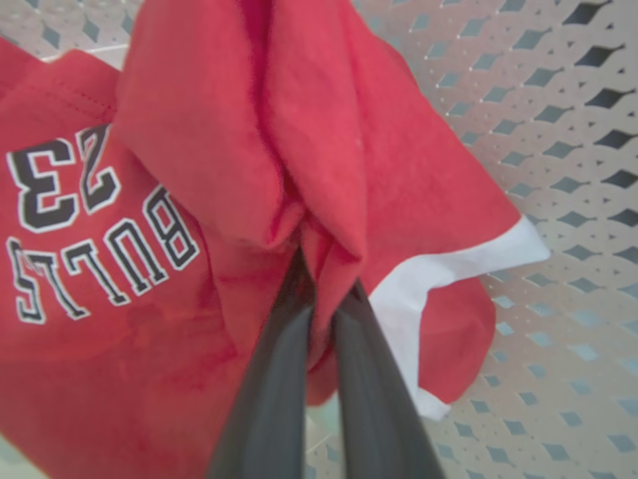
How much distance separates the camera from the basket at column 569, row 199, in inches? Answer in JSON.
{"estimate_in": 3.8}

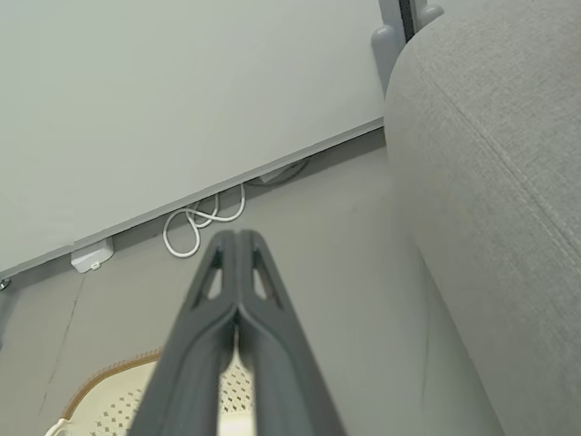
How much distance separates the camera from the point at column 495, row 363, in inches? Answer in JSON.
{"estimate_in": 12.5}

